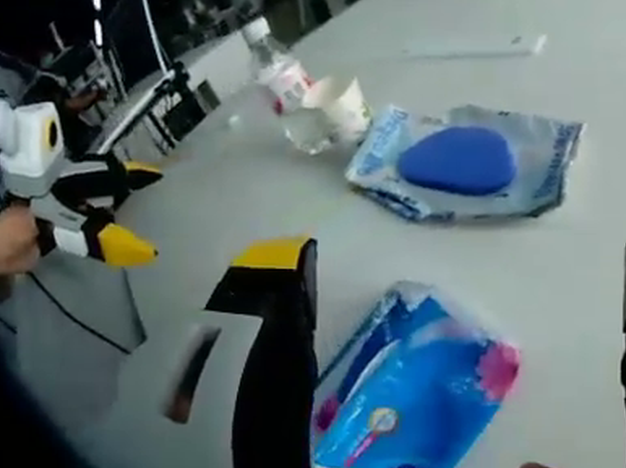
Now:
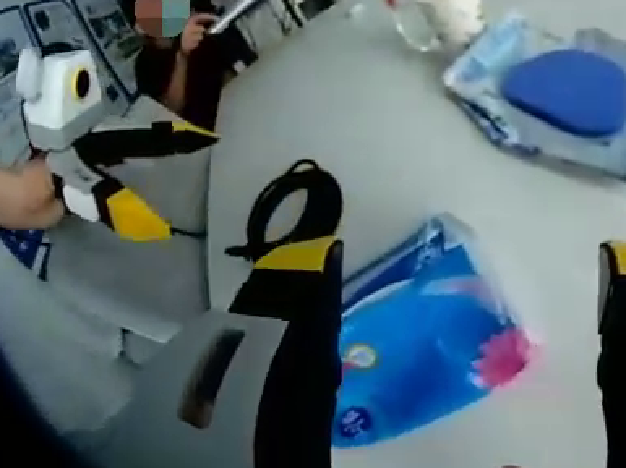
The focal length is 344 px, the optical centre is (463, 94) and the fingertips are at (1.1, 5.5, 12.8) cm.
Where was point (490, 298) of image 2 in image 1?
[467, 331]
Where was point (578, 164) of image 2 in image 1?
[487, 216]
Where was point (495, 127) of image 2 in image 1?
[406, 206]
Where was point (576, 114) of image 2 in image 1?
[472, 178]
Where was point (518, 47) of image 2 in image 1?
[403, 136]
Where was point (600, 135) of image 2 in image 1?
[497, 189]
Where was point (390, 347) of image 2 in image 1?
[405, 403]
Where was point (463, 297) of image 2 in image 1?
[445, 339]
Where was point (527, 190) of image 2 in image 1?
[452, 248]
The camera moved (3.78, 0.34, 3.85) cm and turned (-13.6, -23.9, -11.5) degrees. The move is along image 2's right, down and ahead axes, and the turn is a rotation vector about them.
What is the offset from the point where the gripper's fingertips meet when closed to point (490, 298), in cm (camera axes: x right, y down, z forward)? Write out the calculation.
Same point in image 1: (467, 331)
Lens distortion: too large to triangulate
Depth by eye ~ 13.9 cm
Right of the camera ~ 1.2 cm
Down from the camera ~ 9.5 cm
Offset = (right, down, depth) - fingertips = (1.2, 9.5, 13.9) - (1.1, 5.5, 12.8) = (0.1, 4.0, 1.1) cm
Between the fingers? no
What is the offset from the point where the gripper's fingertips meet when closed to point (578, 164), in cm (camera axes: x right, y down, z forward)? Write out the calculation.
Same point in image 1: (487, 216)
Lens distortion: too large to triangulate
Depth by eye ~ 19.5 cm
Right of the camera ~ 6.8 cm
Down from the camera ~ 4.2 cm
Offset = (right, down, depth) - fingertips = (6.8, 4.2, 19.5) - (1.1, 5.5, 12.8) = (5.7, -1.3, 6.7) cm
Between the fingers? no
